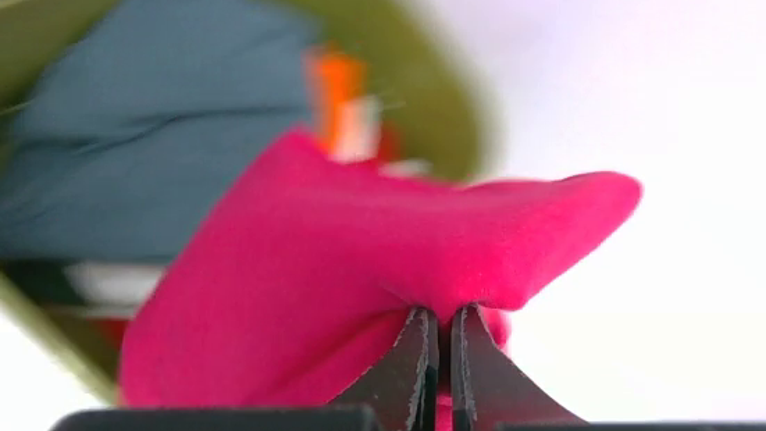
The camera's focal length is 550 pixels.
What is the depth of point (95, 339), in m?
0.37
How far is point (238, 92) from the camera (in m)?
0.41
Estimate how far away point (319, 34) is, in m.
0.48
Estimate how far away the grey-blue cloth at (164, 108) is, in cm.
40.0
